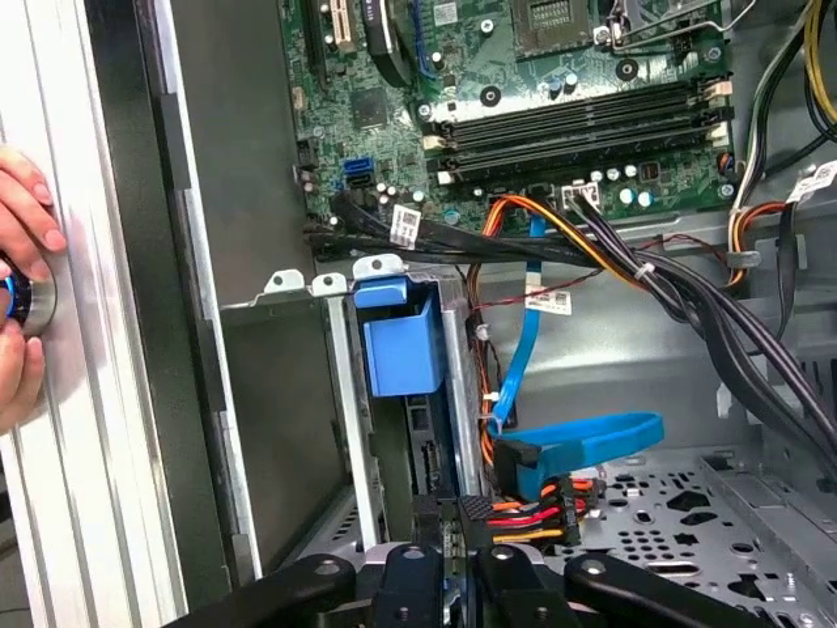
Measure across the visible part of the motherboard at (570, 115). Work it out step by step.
Real span ~ 24.5 cm
Opposite edges: (294, 115), (731, 115)
Span in the image = 731 - 294 = 437 px
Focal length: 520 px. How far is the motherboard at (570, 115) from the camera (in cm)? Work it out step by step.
Depth = focal length * real span / span in the image = 520 * 24.5 / 437 = 29.2 cm
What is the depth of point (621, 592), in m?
0.10
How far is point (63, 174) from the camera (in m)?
0.38
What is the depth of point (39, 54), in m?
0.38
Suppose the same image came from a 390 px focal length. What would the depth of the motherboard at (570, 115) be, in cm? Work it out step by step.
Depth = focal length * real span / span in the image = 390 * 24.5 / 437 = 21.9 cm
